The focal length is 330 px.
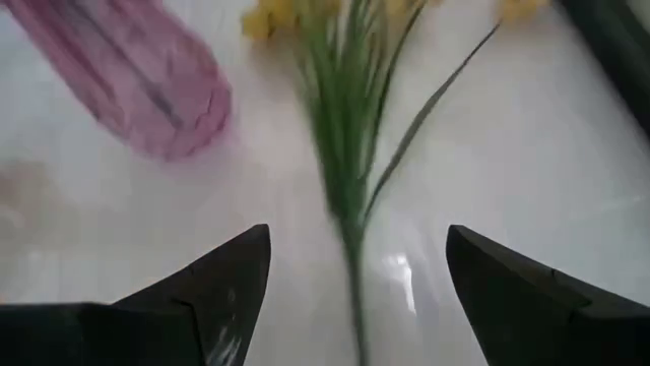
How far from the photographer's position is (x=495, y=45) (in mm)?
196

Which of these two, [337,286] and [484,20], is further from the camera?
[484,20]

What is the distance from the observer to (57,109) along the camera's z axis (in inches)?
8.62

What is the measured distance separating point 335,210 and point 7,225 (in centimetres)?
19.4

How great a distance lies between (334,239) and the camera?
0.166 metres

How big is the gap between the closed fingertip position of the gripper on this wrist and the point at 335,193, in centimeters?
6.7

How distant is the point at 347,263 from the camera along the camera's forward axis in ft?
0.528

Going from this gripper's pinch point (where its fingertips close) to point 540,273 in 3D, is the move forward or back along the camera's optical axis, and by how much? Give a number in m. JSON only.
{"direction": "back", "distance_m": 0.038}

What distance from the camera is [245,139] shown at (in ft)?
0.635

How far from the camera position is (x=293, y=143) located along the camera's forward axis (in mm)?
189

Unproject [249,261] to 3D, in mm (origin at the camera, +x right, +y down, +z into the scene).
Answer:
(-21, 20, 86)

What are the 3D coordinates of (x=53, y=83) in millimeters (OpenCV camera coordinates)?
(-193, -70, 228)

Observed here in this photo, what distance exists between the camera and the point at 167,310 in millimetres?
55

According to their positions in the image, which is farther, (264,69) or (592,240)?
(264,69)

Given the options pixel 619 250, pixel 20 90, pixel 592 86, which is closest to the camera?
pixel 619 250

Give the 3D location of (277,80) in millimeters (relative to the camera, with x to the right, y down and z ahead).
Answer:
(-32, -65, 206)

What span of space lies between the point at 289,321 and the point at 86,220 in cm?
13.2

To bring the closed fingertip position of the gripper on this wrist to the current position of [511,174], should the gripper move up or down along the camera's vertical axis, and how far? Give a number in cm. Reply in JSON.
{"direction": "up", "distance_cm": 2.4}

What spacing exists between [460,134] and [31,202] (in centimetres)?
25.3

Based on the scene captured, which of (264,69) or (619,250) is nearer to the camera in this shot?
(619,250)

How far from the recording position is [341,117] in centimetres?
18.8

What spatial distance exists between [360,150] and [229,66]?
0.350 feet

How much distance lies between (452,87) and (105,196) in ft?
0.695

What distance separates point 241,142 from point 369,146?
2.94 inches

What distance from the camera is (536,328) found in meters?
0.067

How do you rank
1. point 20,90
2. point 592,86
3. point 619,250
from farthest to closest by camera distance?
point 20,90 → point 592,86 → point 619,250

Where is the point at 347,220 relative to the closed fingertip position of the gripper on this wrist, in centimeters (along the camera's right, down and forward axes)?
(-0.1, 0.0, 6.0)
